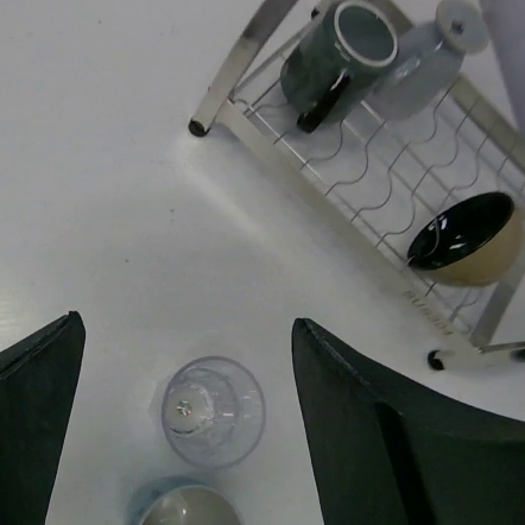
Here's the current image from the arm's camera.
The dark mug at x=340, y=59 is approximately 3.3 in in width.
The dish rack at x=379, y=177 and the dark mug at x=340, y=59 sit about 5.8 in from each other.
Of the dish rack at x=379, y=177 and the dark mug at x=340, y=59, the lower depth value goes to the dark mug.
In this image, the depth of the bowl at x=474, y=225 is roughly 18.9 in.
